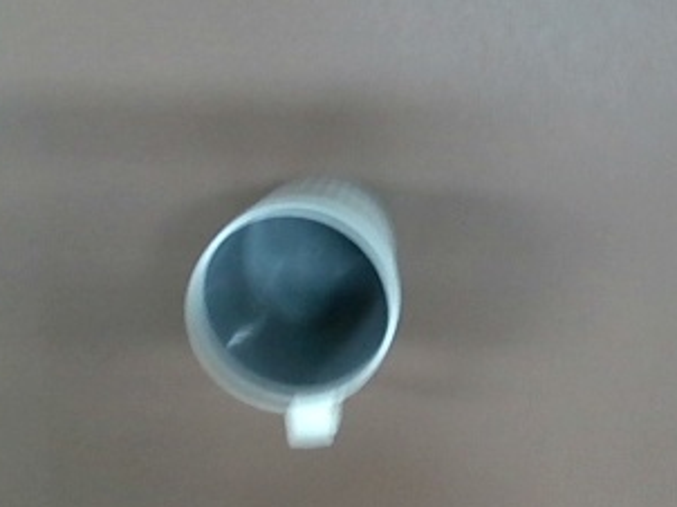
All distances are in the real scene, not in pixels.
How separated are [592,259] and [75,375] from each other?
0.273 metres

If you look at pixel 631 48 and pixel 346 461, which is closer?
pixel 631 48

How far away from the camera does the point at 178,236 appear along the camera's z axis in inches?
17.40

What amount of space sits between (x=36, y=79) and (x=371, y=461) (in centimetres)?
25.5

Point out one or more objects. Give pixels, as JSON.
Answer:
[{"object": "standing cup", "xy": [292, 306]}]

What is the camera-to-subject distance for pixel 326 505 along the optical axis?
0.467m

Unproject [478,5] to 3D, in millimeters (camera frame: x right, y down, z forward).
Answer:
(66, -117, 403)

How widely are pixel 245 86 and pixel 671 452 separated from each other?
0.940 feet

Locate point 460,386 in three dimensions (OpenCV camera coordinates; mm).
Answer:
(63, 69, 445)

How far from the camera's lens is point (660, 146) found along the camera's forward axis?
16.11 inches

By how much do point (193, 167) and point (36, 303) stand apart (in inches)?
4.33

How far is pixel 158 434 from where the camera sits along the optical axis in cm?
46.6

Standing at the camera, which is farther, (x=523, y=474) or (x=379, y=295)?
(x=523, y=474)

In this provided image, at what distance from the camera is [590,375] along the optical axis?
43.7cm

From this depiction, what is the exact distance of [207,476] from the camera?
18.47 inches

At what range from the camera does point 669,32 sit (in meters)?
0.397

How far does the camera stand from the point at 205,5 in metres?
0.415

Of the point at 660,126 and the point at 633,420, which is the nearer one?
the point at 660,126
